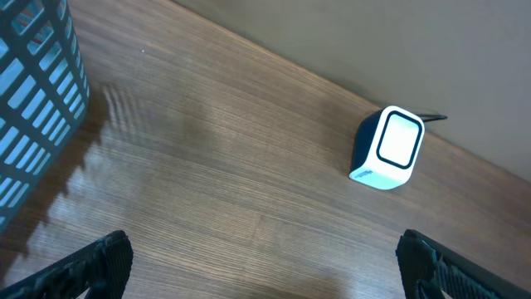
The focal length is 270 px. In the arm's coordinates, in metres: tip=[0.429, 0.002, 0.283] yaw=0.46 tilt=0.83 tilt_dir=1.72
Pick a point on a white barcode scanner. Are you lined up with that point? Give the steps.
White barcode scanner: pixel (390, 135)
Spot straight below the gripper: (193, 240)
Gap right in the image ≈ 0.283 m
Gap up in the image ≈ 0.161 m
Image right, in the arm's axes = (cos(yaw), sin(yaw)) = (cos(0.46), sin(0.46)) = (0.896, 0.444)
Image up, in the arm's axes = (-sin(yaw), cos(yaw)) = (-0.444, 0.896)
Move = gap right * image right + gap up * image up = 0.283 * (0.896, 0.444) + 0.161 * (-0.444, 0.896) = (0.182, 0.270) m
Goal = tip + move = (0.429, 0.002) + (0.182, 0.270) = (0.611, 0.272) m
Length of the move = sqrt(0.182^2 + 0.270^2) = 0.326 m
Lined up (within 0.02 m)? 0.326 >= 0.02, so no
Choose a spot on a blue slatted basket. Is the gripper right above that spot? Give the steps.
Blue slatted basket: pixel (43, 78)
Spot straight below the gripper: (193, 240)
Gap right in the image ≈ -0.145 m
Gap up in the image ≈ 0.126 m
Image right, in the arm's axes = (cos(yaw), sin(yaw)) = (cos(0.46), sin(0.46)) = (0.896, 0.444)
Image up, in the arm's axes = (-sin(yaw), cos(yaw)) = (-0.444, 0.896)
Move = gap right * image right + gap up * image up = -0.145 * (0.896, 0.444) + 0.126 * (-0.444, 0.896) = (-0.186, 0.049) m
Goal = tip + move = (0.429, 0.002) + (-0.186, 0.049) = (0.243, 0.051) m
Length of the move = sqrt((-0.186)^2 + 0.049^2) = 0.192 m
Lined up (within 0.02 m)? 0.192 >= 0.02, so no
